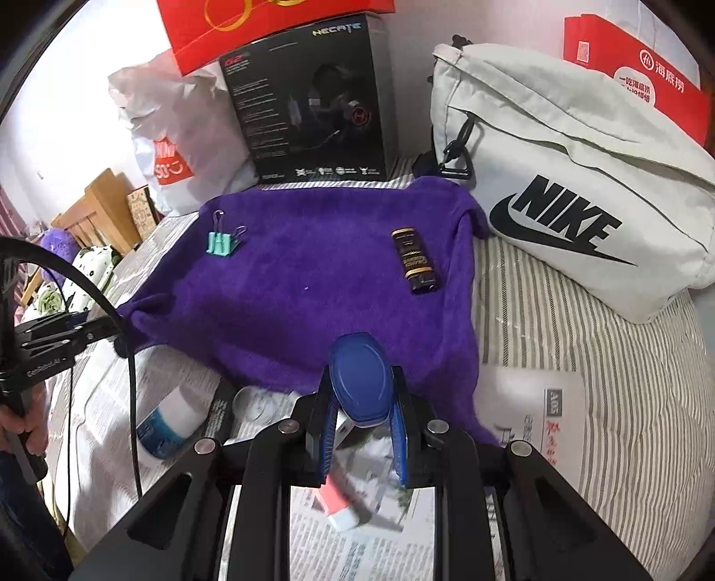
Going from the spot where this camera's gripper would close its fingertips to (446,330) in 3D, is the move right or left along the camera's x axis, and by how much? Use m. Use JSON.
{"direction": "right", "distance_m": 0.055}

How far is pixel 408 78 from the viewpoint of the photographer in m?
0.283

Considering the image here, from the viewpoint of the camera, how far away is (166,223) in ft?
1.313

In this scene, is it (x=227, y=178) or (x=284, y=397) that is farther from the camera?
(x=227, y=178)

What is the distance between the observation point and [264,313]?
233mm

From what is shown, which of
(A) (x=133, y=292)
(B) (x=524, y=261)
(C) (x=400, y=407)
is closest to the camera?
(C) (x=400, y=407)

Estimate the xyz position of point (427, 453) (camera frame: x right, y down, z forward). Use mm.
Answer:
(18, 43, 69)

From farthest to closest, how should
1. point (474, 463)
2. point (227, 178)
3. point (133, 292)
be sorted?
point (227, 178) → point (133, 292) → point (474, 463)

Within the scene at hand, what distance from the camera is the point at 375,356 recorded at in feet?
0.339

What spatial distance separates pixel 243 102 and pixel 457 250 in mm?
344

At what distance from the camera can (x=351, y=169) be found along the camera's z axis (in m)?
0.345

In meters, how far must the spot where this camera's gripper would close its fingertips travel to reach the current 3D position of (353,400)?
0.036

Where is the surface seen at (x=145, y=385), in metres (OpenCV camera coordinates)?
(-0.223, 0.084, 0.206)

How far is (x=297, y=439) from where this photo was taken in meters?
0.071

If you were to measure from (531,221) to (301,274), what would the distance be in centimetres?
21.6

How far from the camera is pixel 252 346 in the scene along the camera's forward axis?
0.214 m

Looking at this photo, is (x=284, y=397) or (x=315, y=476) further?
(x=284, y=397)

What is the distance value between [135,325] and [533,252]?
411 millimetres

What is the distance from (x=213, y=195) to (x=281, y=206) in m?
0.167

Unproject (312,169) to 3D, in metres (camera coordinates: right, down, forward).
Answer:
(-0.075, -0.194, 0.358)

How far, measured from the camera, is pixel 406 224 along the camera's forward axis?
267 mm

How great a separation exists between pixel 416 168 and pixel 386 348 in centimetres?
27.4

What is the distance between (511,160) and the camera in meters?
0.179

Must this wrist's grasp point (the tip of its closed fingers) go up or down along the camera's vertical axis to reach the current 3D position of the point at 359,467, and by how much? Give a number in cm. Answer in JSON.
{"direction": "down", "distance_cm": 6.9}

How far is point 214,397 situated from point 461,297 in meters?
0.198

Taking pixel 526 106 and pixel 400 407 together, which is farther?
pixel 526 106

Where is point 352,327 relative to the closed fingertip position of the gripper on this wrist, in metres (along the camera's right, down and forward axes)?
(-0.010, -0.018, 0.083)
